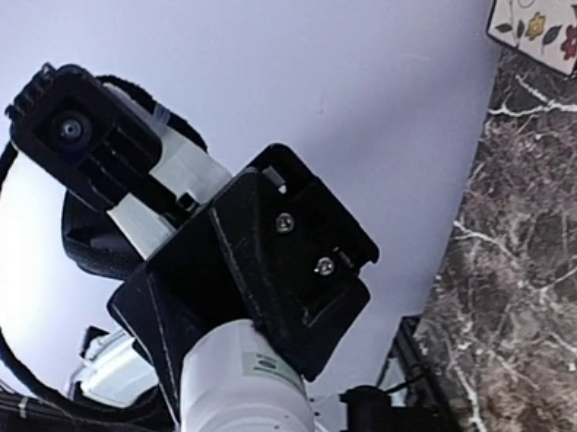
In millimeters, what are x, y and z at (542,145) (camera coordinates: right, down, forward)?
(279, -77, 498)

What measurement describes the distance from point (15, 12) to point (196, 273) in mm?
577

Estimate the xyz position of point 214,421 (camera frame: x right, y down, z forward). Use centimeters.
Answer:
(-1.4, 4.0, 9.2)

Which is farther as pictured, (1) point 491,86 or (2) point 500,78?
(1) point 491,86

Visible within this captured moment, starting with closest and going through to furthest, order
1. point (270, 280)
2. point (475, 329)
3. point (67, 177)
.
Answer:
point (270, 280), point (67, 177), point (475, 329)

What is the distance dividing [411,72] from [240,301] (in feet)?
1.822

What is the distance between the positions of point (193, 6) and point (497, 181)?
17.25 inches

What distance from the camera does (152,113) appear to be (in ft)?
0.619

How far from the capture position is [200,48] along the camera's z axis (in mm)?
611

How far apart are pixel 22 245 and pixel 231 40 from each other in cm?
42.5

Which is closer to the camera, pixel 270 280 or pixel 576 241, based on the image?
pixel 270 280

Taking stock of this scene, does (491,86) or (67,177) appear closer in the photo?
(67,177)

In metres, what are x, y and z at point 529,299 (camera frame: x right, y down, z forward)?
(0.256, 0.087, 0.484)

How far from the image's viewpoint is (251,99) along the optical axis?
2.111 ft

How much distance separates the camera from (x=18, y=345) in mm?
738

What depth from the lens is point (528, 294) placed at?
0.488 meters

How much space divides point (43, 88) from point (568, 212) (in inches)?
18.30

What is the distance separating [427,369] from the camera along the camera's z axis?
668mm

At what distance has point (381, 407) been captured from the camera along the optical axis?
56.6cm

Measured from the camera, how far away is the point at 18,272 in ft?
2.248

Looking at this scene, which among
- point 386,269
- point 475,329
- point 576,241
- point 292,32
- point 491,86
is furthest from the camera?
point 386,269

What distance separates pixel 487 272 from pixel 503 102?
0.213 metres

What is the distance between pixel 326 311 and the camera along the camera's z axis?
15.3cm
